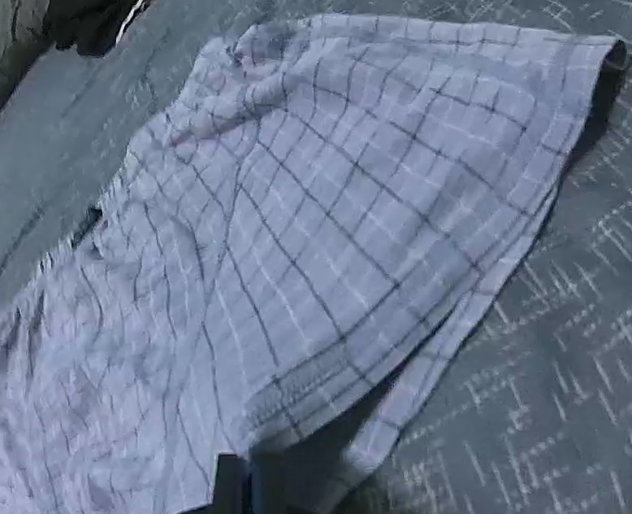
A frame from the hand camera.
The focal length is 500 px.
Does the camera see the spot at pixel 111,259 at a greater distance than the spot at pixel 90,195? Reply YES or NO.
NO
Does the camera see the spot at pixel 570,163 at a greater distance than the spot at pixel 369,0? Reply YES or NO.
NO
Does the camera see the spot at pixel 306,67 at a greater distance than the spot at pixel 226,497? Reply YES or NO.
YES
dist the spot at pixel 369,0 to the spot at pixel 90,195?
0.231 m
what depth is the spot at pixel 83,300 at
0.250 m
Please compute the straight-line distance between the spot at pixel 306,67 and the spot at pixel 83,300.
0.167 m
